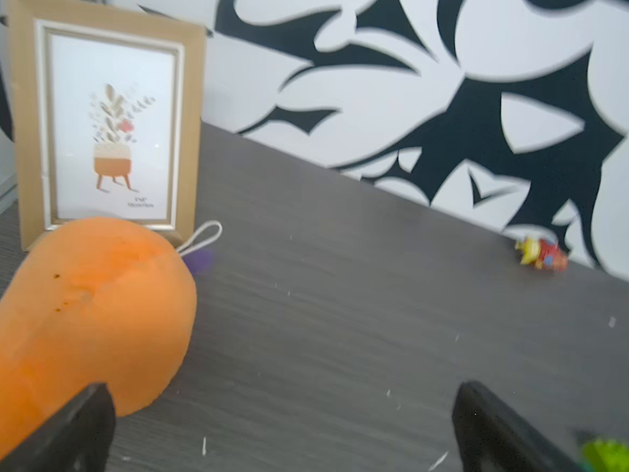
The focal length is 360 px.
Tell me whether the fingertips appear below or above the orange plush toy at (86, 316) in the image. below
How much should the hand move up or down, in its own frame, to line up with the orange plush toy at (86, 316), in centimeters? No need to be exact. down: 5 centimeters
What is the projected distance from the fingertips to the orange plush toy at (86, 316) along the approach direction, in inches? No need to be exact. approximately 3 inches
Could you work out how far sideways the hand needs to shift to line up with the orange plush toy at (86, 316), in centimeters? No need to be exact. left: 10 centimeters
